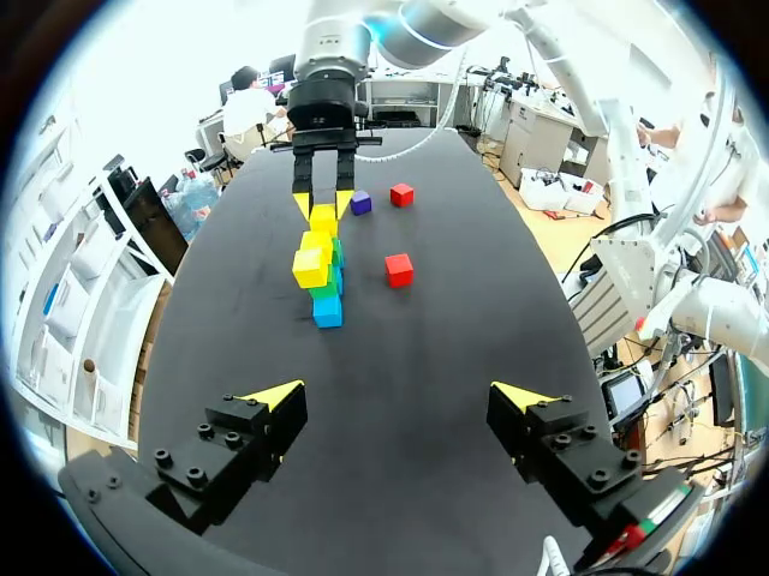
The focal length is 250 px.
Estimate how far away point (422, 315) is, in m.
0.32
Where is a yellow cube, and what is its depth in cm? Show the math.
Position in the image: (310, 270)
Edges: (308, 250), (312, 287)
Span in pixels = sqrt((312 - 308)^2 + (287 - 250)^2) = 37 px
True span: about 4.0 cm
Depth = focal length * true span / span in pixels = 250 * 4.0 / 37 = 27.0 cm
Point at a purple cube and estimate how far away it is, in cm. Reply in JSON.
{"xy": [362, 201], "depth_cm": 41.3}
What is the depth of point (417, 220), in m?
0.42
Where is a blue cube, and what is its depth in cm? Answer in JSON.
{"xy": [327, 309], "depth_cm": 28.6}
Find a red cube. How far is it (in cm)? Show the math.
Position in the image: (399, 267)
Edges: (397, 254), (402, 286)
Span in pixels = sqrt((402 - 397)^2 + (286 - 254)^2) = 32 px
True span: about 4.3 cm
Depth = focal length * true span / span in pixels = 250 * 4.3 / 32 = 33.6 cm
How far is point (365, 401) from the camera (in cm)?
26.0
